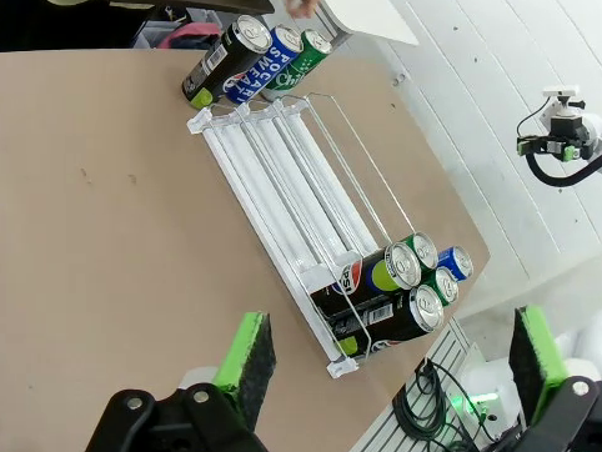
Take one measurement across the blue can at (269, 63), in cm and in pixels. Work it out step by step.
Actual size ≈ 12.7 cm
Opposite edges: (241, 103), (294, 30)
Size in pixels = √((294 − 241)² + (103 − 30)²) = 90 px
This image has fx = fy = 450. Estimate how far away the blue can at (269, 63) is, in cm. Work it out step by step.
Distance = focal length × actual size ÷ size in pixels = 450 × 12.7 ÷ 90 = 63.5 cm
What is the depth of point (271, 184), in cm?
62.0
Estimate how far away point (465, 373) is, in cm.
96.8
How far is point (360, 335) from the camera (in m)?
0.518
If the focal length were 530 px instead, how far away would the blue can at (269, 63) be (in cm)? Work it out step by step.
Distance = focal length × actual size ÷ size in pixels = 530 × 12.7 ÷ 90 = 74.8 cm
